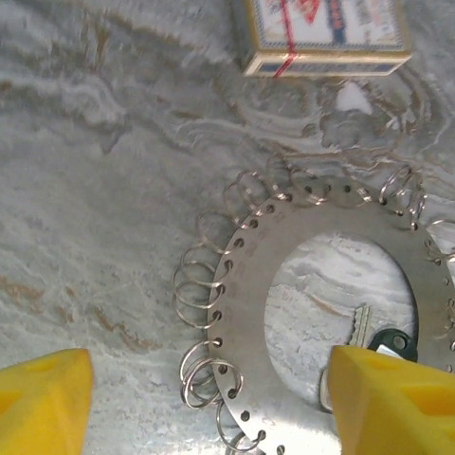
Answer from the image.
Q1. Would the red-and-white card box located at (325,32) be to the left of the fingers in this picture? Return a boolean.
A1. false

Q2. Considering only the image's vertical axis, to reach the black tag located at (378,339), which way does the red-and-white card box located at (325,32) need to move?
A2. down

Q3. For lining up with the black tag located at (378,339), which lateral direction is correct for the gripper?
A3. right

